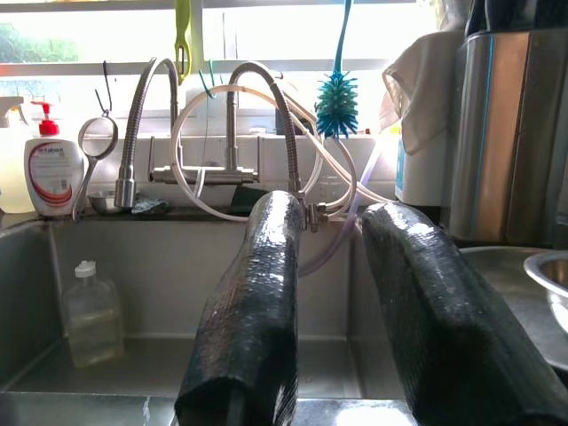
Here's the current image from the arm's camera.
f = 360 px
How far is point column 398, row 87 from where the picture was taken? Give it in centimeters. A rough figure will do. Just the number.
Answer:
50
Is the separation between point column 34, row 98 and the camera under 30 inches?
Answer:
yes
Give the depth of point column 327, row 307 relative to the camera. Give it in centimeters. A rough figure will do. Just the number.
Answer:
61
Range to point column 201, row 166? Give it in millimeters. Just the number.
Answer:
631
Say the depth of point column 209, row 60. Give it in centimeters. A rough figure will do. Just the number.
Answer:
61
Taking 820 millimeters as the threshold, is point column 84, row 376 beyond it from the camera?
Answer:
no
